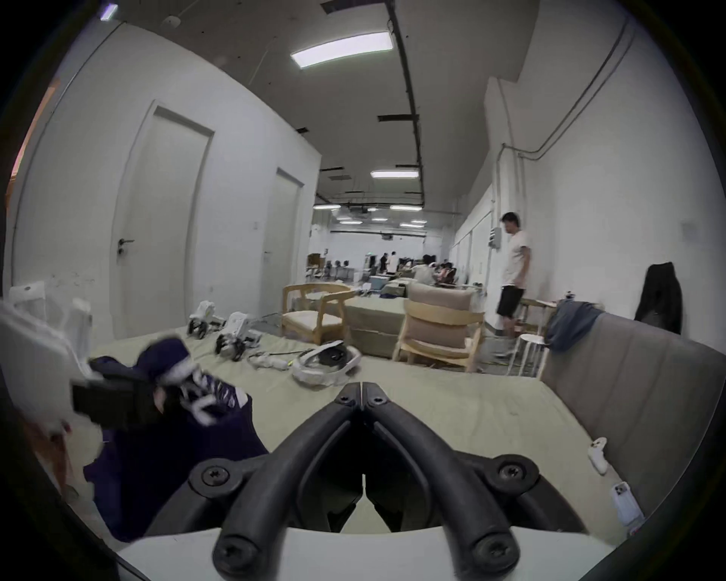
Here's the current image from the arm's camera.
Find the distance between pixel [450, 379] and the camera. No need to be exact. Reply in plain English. That's 0.8 metres.
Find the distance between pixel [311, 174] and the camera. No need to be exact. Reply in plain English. That's 3.6 metres.
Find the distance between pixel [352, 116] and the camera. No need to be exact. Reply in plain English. That's 4.9 metres.
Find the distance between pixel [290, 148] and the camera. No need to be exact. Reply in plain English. That's 2.9 metres.
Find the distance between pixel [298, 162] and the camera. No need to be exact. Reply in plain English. That's 3.1 metres.
